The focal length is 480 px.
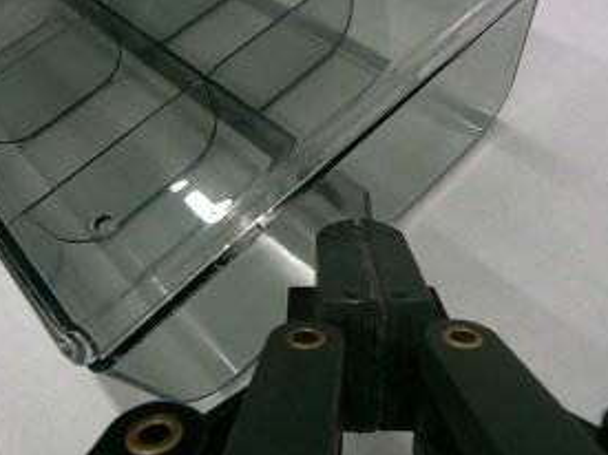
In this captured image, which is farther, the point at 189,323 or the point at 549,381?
the point at 189,323

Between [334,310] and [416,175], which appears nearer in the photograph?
[334,310]

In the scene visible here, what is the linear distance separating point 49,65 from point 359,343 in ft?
0.59

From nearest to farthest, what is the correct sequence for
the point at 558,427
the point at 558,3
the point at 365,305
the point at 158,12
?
the point at 558,427 < the point at 365,305 < the point at 558,3 < the point at 158,12

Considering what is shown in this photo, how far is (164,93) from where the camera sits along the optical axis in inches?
6.75

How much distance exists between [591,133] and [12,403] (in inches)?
6.73

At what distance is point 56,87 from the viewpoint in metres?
0.18

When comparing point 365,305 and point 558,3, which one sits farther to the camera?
point 558,3

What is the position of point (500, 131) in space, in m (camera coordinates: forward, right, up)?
(0.140, 0.058, 0.028)

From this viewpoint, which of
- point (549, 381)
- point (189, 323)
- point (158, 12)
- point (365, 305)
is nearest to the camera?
point (365, 305)

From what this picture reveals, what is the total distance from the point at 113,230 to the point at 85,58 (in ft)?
0.29

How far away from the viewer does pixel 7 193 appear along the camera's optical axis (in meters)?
0.16

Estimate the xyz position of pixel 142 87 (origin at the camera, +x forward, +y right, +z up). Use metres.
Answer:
(0.175, -0.059, 0.051)

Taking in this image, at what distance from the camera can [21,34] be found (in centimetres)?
20.6

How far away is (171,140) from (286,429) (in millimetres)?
126

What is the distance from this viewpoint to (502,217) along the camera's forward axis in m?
0.13

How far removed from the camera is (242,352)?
0.12 m

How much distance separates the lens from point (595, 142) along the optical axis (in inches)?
5.22

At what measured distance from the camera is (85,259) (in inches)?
5.49

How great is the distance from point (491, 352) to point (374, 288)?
0.065 ft

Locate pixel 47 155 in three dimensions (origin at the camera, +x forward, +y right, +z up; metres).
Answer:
(0.165, -0.088, 0.025)

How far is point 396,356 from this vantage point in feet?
0.24

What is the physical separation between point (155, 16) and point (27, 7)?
0.183 ft
